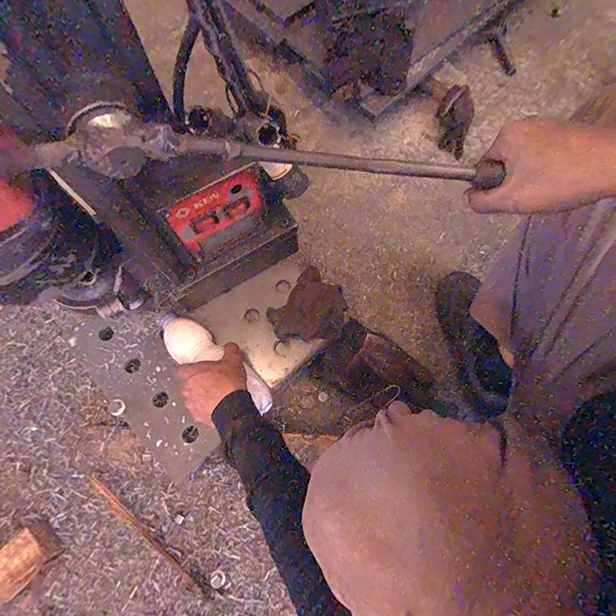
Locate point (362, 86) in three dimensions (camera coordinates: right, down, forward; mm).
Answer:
(116, -471, 786)

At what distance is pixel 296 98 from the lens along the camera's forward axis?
873mm

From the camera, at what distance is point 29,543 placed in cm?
59.8

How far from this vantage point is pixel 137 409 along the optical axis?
592 mm

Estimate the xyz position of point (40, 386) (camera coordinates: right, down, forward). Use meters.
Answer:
(-0.513, 0.150, 0.709)

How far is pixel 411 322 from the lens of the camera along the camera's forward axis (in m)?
0.751

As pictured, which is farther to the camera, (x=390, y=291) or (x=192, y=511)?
(x=390, y=291)

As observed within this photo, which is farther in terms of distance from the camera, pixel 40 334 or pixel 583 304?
pixel 40 334

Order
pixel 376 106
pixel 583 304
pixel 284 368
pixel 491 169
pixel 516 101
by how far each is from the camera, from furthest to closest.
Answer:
pixel 516 101 > pixel 376 106 > pixel 284 368 > pixel 583 304 > pixel 491 169

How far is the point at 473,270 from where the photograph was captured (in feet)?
2.583

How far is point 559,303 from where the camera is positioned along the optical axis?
49.6 cm

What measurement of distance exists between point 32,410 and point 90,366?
20.1 cm

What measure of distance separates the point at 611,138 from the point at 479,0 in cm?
65.5

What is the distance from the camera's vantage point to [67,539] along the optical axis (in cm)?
63.4

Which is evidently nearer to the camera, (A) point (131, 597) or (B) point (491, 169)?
(B) point (491, 169)

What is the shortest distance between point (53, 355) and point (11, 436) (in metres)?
0.156

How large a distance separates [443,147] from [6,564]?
116.7 cm

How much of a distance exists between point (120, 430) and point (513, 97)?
3.902ft

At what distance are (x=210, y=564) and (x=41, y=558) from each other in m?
0.271

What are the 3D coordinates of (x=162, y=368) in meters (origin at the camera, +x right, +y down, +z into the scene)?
(-0.242, 0.101, 0.613)

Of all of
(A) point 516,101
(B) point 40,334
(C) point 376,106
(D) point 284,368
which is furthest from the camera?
(A) point 516,101

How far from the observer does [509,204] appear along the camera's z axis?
0.309 m

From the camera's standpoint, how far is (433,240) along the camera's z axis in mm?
813
